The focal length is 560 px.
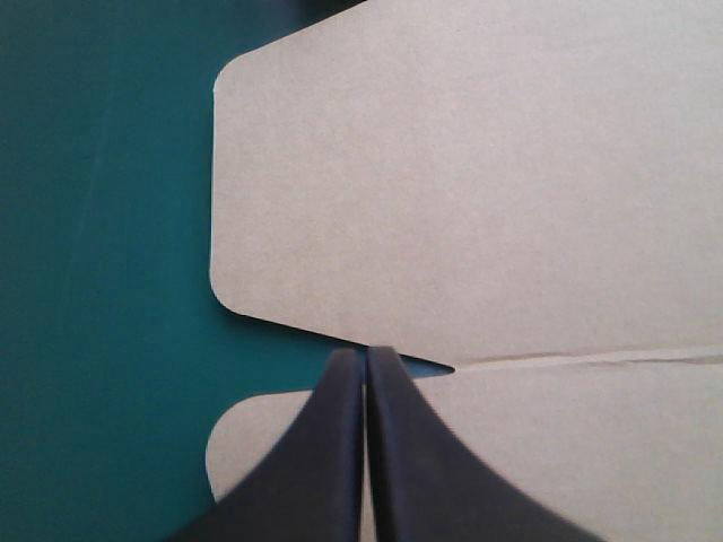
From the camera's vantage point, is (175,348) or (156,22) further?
(156,22)

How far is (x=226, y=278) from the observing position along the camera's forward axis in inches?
8.96

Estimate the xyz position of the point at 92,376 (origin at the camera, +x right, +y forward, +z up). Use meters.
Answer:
(-0.105, 0.224, -0.053)

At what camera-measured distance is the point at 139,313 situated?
230mm

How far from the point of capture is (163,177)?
0.824 ft

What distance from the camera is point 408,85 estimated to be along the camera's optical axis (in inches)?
9.66

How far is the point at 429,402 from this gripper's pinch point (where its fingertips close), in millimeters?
85

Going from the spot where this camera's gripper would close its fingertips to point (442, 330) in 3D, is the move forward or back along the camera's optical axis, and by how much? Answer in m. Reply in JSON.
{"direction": "forward", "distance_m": 0.086}

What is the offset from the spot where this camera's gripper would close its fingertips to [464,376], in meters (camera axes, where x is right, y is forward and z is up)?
(0.037, 0.079, -0.016)

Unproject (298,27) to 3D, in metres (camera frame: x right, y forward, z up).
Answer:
(-0.028, 0.268, 0.103)

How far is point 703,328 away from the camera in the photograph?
0.191 meters

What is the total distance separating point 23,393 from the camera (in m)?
0.226

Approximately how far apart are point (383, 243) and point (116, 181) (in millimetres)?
127

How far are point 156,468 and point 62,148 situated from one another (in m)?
0.155

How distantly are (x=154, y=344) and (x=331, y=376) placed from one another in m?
0.145

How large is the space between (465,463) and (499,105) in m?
0.187

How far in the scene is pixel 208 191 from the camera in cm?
24.5

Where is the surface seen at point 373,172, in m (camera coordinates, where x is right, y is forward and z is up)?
(0.007, 0.233, 0.030)

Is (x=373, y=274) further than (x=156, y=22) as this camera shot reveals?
No

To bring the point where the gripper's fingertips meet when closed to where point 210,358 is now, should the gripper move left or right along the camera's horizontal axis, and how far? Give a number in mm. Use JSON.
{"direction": "left", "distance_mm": 58}

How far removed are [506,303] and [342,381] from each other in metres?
0.121

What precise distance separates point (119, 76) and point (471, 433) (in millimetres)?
230

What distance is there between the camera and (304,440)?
0.267 feet

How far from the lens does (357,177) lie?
0.233m

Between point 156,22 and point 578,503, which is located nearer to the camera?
point 578,503
